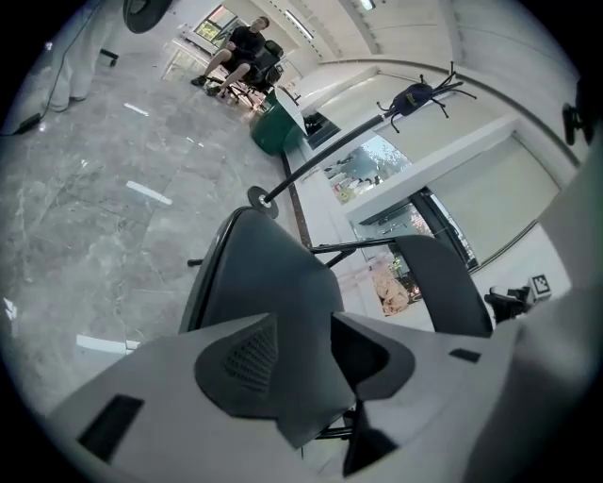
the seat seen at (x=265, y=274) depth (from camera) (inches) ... 8.1
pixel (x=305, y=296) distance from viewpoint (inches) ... 10.4
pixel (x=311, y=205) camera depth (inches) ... 52.1
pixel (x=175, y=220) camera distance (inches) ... 18.3
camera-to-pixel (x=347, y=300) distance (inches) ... 34.9
